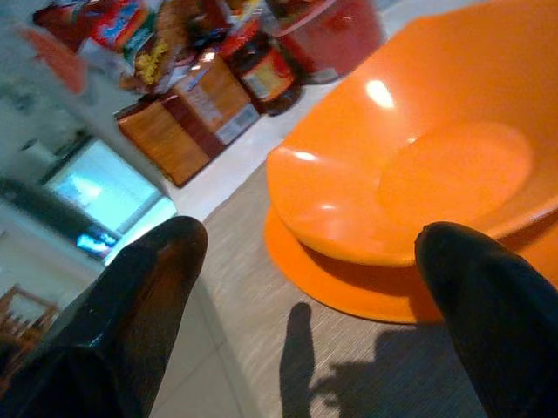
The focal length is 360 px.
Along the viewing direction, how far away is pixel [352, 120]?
Approx. 26.1 cm
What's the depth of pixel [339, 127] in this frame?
Approx. 26.0 cm
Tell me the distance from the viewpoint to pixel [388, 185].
Approx. 24.1 cm
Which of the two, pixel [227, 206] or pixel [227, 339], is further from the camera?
Pixel [227, 206]
